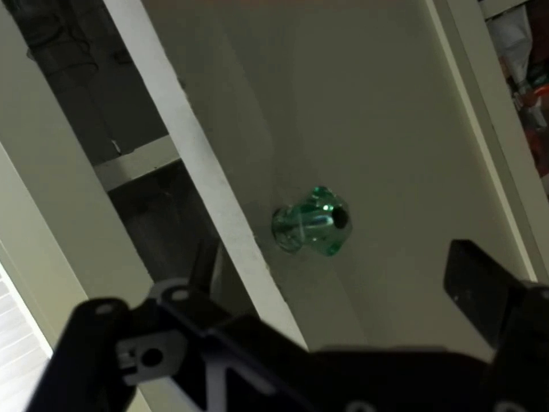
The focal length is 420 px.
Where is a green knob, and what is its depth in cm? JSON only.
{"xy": [314, 222], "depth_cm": 17.1}
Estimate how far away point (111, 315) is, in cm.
10.4
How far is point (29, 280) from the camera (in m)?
0.552
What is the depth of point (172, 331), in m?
0.111
